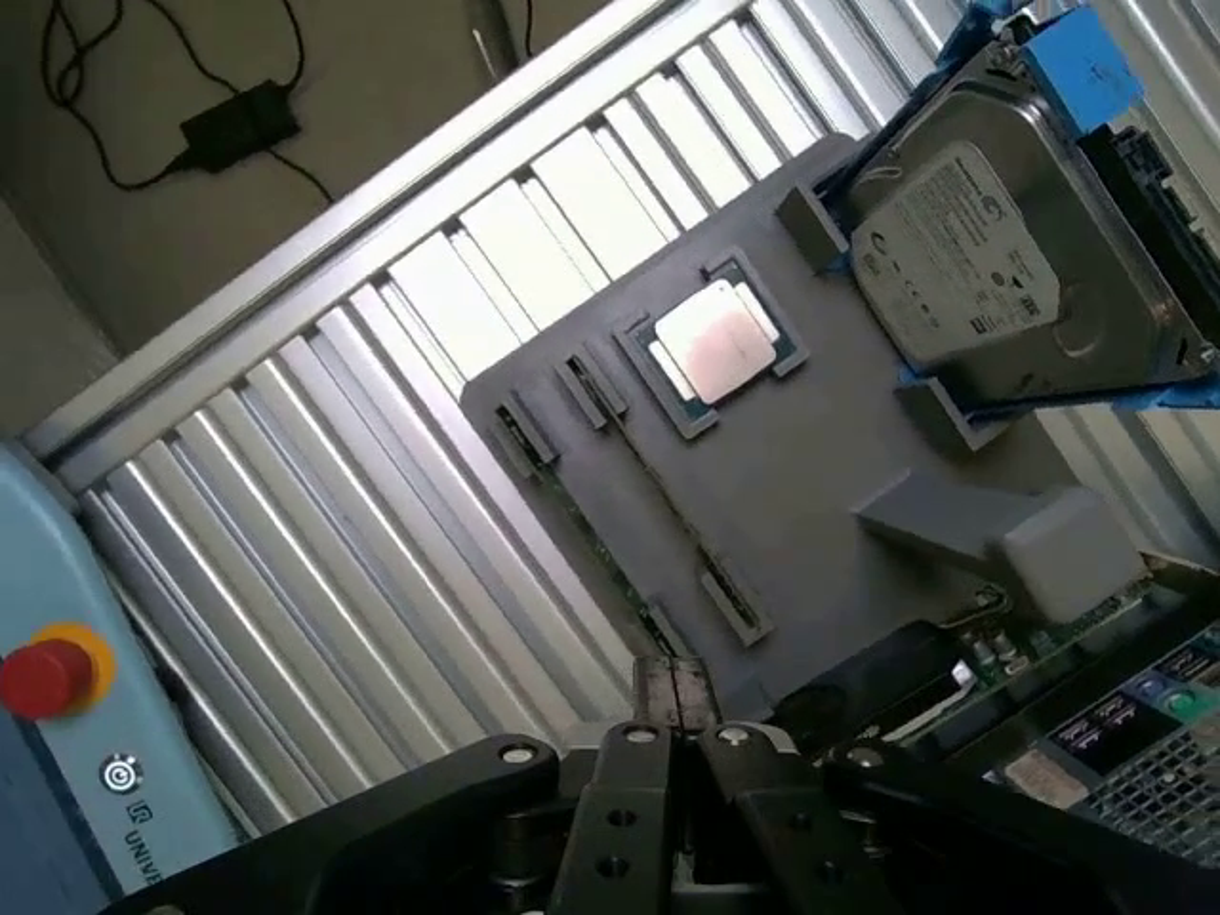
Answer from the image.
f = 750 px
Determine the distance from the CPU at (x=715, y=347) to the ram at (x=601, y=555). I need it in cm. 10.3
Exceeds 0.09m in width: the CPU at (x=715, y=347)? no
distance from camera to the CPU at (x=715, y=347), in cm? 31.4
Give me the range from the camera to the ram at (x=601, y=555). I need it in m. 0.334
